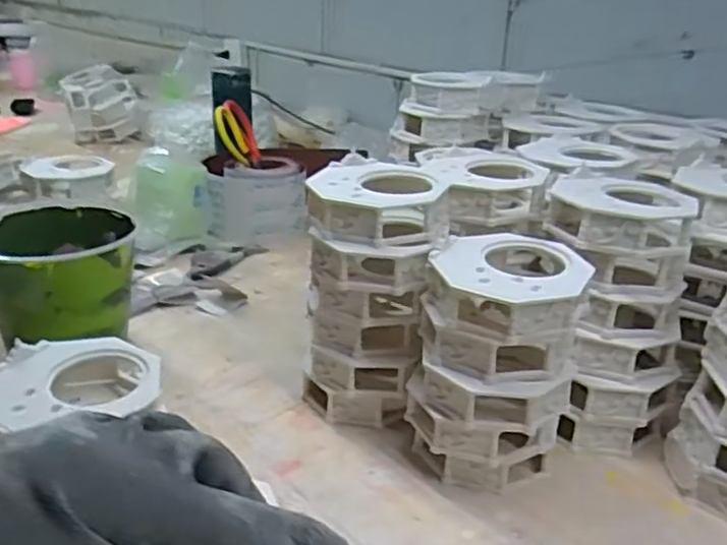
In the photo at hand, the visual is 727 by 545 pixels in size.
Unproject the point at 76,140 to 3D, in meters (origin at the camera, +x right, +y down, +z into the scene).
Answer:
(-0.640, -0.294, 1.589)

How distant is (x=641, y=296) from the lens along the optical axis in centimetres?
59.3

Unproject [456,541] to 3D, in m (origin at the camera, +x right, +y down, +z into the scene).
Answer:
(0.069, 0.200, 0.529)

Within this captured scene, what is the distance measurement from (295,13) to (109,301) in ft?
5.155

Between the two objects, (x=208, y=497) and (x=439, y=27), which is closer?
(x=208, y=497)

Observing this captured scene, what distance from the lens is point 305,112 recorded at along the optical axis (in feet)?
6.511

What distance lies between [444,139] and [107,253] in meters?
0.451

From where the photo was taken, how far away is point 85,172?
1.014 m

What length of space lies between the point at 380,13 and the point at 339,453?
1454 mm

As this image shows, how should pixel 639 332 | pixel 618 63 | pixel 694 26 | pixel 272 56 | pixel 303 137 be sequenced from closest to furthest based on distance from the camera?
pixel 639 332, pixel 694 26, pixel 618 63, pixel 303 137, pixel 272 56

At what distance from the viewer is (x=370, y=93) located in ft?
6.039

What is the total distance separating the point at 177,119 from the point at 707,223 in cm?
113.7

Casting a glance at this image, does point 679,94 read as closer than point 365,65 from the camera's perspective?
Yes

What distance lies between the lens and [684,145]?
791mm

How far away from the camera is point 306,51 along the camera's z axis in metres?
2.048

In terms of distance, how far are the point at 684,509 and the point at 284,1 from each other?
188.0 centimetres

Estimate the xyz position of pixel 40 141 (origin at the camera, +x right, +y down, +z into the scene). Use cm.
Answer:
(-72.6, -29.4, 159.7)

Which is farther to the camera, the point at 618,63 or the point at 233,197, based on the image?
the point at 618,63

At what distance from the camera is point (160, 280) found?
0.912 m

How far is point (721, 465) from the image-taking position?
0.551m

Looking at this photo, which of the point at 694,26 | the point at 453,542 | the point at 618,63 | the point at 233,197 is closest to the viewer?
the point at 453,542

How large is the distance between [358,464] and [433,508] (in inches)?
3.15

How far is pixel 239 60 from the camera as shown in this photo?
2.286 metres
